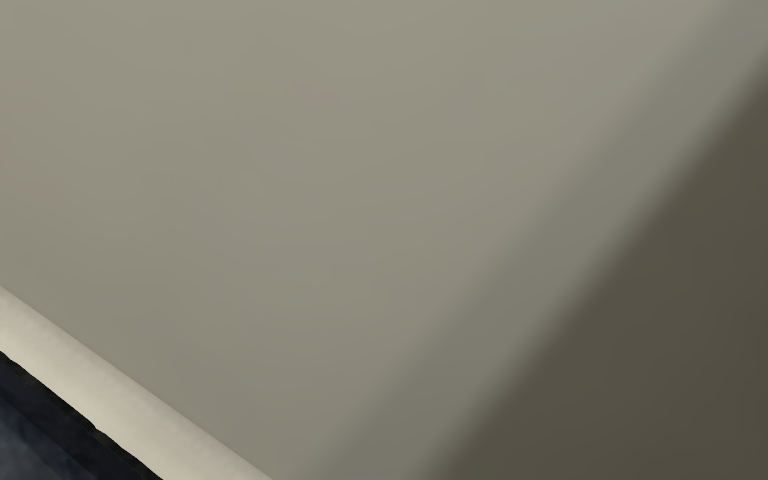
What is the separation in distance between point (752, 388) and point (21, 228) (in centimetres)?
67.4

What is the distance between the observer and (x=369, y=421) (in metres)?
0.329

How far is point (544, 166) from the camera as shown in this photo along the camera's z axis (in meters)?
0.195

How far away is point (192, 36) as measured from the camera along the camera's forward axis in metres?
0.262

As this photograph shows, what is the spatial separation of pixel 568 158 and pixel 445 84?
2.66 inches

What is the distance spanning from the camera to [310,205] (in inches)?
10.67

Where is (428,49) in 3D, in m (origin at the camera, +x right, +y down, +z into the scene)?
(0.021, -0.091, 0.199)

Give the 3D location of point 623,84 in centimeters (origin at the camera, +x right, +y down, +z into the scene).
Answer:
(9.8, -6.3, 16.9)

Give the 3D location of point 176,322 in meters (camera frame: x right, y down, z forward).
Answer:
(-0.204, 0.081, 0.409)

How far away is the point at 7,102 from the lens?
39.6 centimetres

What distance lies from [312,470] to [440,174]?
0.326 meters

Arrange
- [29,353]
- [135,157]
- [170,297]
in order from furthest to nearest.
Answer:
[29,353]
[170,297]
[135,157]

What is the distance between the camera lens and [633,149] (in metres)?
0.176

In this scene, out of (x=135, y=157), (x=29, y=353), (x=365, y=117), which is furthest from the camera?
(x=29, y=353)

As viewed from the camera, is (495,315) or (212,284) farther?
(212,284)

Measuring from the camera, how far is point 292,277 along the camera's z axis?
0.306 m

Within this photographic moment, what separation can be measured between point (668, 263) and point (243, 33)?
25.5 centimetres

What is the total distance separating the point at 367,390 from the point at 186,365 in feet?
0.745

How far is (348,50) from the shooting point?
0.218m

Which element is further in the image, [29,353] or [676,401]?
[29,353]

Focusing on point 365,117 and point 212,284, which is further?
point 212,284

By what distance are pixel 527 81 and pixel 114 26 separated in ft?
0.935

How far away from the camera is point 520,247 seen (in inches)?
8.50
